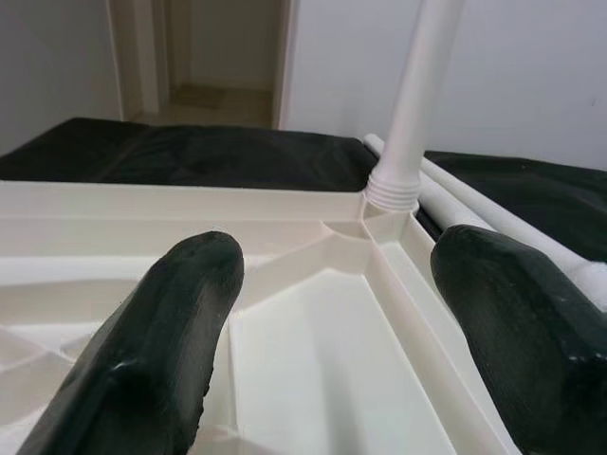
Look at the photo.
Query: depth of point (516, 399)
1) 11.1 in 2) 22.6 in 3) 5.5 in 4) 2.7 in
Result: 4
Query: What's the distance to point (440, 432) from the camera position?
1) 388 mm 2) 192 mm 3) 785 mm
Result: 2
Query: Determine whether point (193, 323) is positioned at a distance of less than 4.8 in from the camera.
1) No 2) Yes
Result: 2
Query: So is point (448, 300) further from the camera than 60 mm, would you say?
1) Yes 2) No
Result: 1
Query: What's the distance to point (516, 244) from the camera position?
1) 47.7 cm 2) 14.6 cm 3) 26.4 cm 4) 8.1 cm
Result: 4
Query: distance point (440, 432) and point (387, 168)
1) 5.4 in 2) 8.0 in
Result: 2
